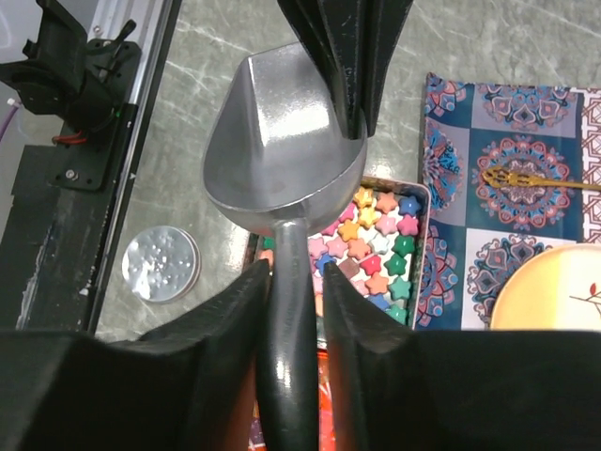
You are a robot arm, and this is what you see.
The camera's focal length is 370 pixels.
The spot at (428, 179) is 0.015 meters above the table.
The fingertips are 0.250 meters off the table.
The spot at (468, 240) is 0.000 meters above the table.
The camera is 0.399 meters above the table.
